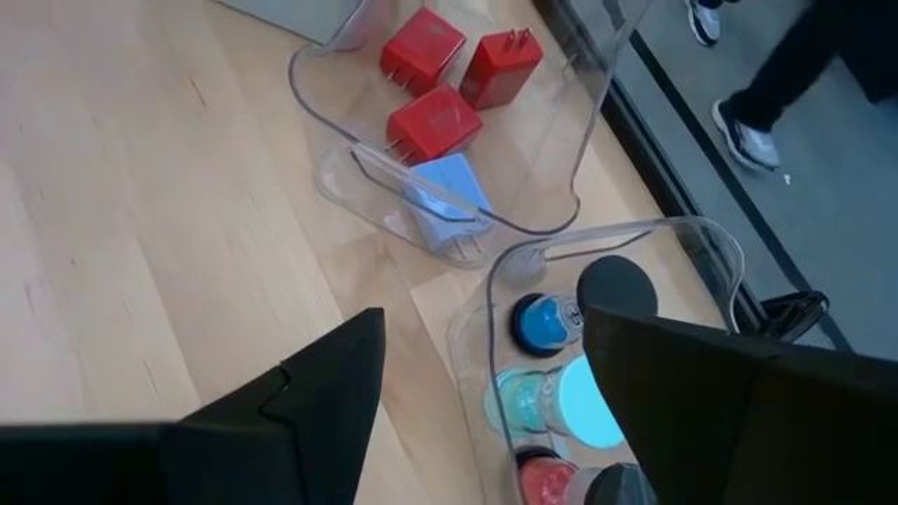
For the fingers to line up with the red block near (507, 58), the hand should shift 0.033 m to the right.
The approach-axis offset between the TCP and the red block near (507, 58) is 0.266 m.
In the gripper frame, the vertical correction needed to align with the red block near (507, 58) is 0.071 m up.
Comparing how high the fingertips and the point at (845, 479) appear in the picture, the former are higher.
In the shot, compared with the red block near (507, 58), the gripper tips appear lower.
